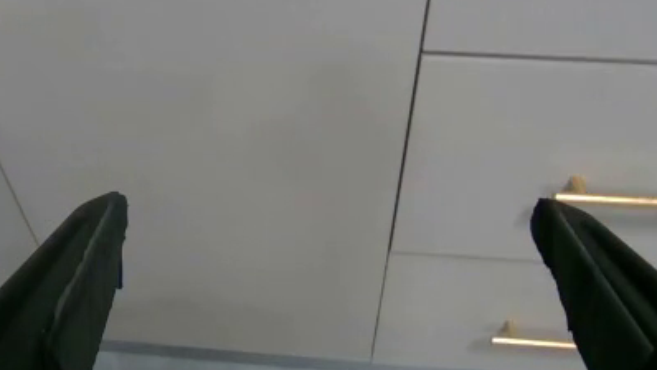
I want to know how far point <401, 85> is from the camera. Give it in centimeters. approx. 40.5cm
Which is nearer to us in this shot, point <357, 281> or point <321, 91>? point <321, 91>
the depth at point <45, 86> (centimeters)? approx. 42.0cm
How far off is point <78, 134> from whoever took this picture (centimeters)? approx. 44.7cm
